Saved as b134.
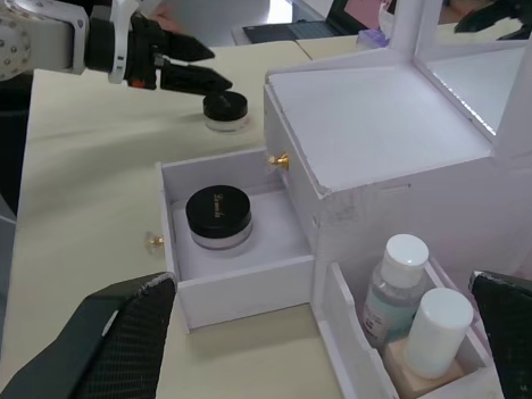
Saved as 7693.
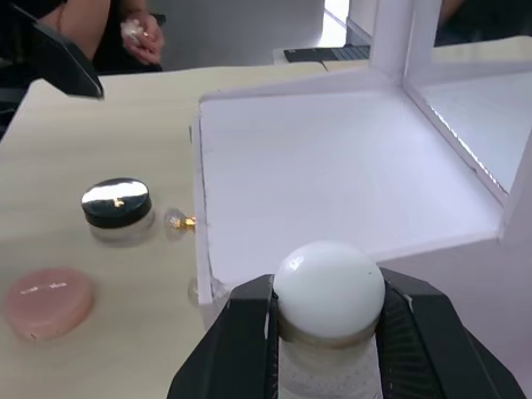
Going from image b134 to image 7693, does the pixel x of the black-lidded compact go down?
yes
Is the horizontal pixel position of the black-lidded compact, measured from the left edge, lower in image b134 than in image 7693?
no
